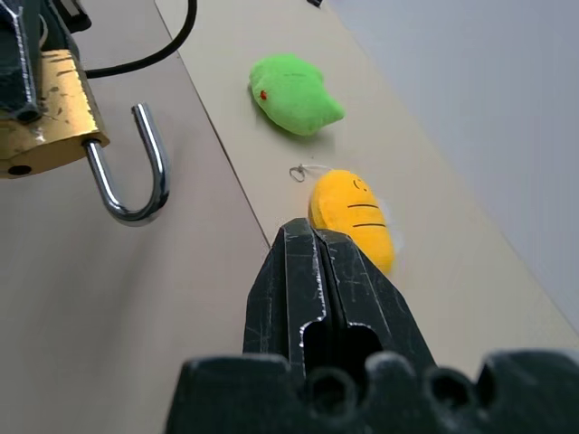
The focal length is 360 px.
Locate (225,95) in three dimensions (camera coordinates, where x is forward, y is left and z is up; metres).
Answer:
(0.347, 0.059, 0.116)

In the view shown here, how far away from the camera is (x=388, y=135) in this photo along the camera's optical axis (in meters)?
0.484

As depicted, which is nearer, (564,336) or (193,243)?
(193,243)

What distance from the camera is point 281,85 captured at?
33.9 cm

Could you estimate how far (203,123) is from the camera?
309 mm

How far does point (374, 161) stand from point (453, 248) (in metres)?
0.133

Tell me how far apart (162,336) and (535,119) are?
19.89 inches

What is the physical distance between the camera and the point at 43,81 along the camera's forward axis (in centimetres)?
8.0

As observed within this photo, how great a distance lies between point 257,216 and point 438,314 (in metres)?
0.188

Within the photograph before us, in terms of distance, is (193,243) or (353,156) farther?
(353,156)

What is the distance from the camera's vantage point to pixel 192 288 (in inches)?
8.66

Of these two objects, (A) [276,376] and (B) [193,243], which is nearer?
(A) [276,376]

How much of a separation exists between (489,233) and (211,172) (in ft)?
1.256

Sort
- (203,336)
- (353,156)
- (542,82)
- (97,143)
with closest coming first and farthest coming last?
(97,143) < (203,336) < (353,156) < (542,82)

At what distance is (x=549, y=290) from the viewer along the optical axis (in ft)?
1.486

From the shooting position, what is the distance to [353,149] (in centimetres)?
41.0

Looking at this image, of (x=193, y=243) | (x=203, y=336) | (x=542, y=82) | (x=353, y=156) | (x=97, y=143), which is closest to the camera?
(x=97, y=143)

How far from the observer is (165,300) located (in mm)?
207

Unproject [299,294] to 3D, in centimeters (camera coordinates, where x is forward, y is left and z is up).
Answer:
(6.4, -0.2, -1.4)

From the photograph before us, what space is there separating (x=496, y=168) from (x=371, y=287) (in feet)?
1.669

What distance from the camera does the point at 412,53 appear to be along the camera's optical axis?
0.566m

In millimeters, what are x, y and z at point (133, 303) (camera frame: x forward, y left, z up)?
(197, 85, -49)

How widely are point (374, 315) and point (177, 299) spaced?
6.80 inches
